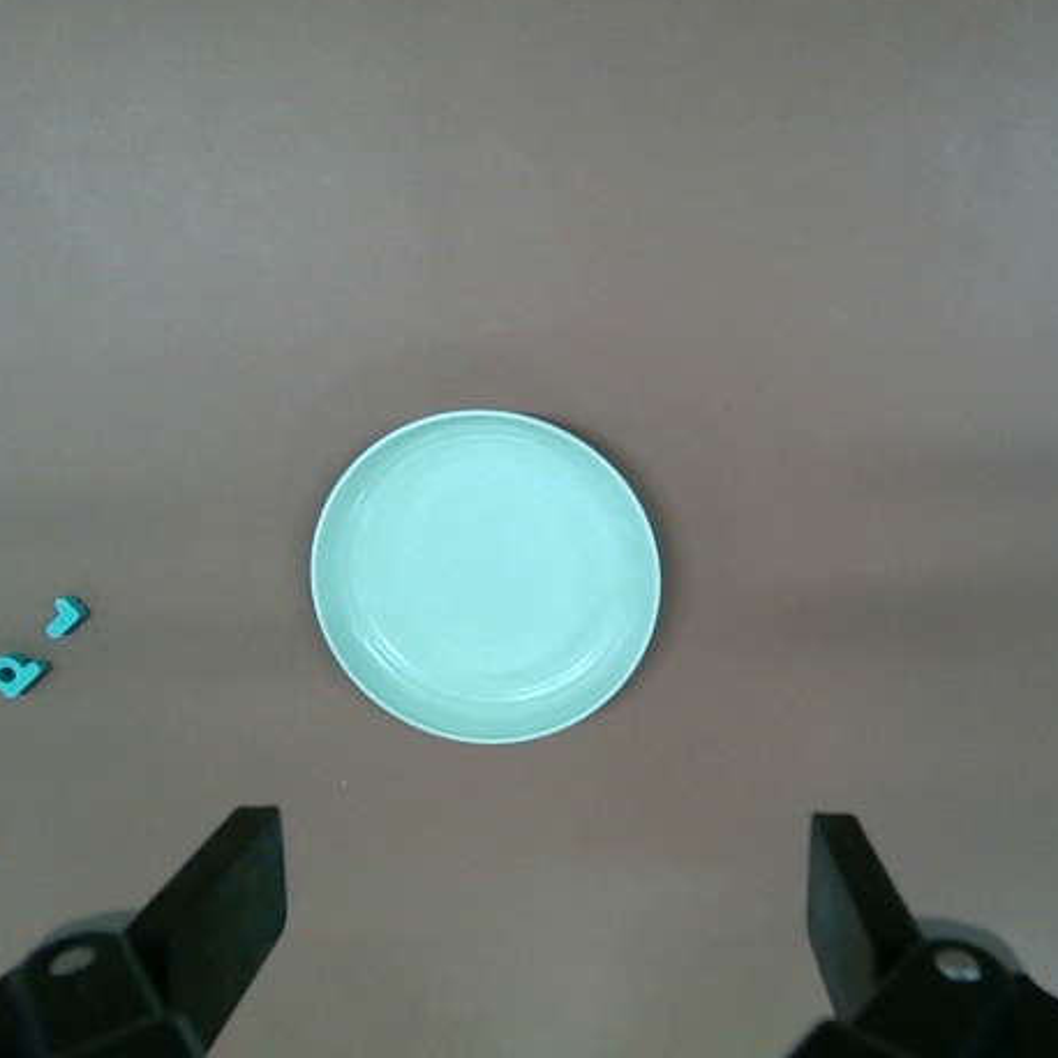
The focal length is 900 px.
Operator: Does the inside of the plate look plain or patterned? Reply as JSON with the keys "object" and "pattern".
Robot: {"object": "plate", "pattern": "plain"}
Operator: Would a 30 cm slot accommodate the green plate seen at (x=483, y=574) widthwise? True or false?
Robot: True
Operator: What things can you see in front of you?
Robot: I can see a round plate, two small teal pieces that look like letters, and the two dark jaws of my gripper on a brownish-grey surface.
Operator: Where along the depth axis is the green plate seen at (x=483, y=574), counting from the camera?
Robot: Roughly 52.8 cm
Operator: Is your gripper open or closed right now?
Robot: My gripper is open, with its two jaws spread well apart.
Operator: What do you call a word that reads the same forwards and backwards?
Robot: A palindrome
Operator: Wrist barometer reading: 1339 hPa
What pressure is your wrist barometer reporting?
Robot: 1339 hPa
